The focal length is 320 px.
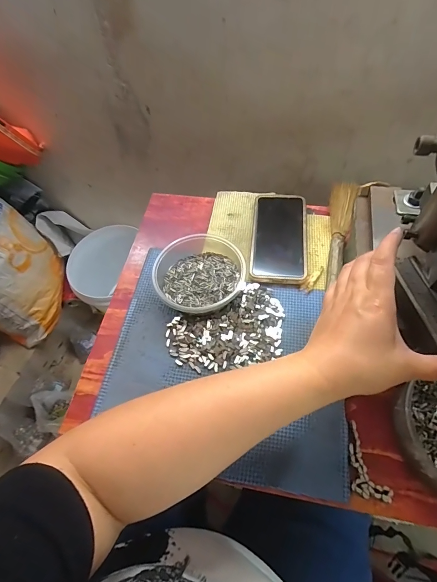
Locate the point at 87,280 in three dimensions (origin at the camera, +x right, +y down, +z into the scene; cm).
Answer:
(-43.4, -3.6, 106.7)

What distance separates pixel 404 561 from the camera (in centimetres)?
69.2

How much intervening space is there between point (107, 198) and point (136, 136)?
283 mm

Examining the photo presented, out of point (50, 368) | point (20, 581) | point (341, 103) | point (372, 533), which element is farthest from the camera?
point (50, 368)

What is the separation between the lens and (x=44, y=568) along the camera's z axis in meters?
0.17

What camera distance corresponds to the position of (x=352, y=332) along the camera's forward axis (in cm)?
26.4

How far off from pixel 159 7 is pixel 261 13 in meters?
0.16

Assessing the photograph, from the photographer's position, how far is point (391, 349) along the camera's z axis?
25.6cm

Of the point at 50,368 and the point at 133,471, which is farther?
the point at 50,368

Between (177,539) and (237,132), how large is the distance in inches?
25.98

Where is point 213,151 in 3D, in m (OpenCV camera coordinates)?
(-0.011, -0.302, 0.698)

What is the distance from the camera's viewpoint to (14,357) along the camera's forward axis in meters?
0.99

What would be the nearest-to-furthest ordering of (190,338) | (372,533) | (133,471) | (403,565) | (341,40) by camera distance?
(133,471), (190,338), (341,40), (403,565), (372,533)

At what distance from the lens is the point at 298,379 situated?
0.842ft

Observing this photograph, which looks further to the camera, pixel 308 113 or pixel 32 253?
pixel 32 253

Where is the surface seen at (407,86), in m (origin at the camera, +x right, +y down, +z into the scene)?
(0.268, -0.290, 0.458)

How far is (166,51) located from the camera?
549mm

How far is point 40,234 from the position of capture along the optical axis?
968mm

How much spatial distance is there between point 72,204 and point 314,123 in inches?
32.60

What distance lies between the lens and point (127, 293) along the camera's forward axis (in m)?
0.46

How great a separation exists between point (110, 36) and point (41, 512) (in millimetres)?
691

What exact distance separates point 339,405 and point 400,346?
114 millimetres

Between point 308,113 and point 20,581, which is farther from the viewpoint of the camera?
point 308,113
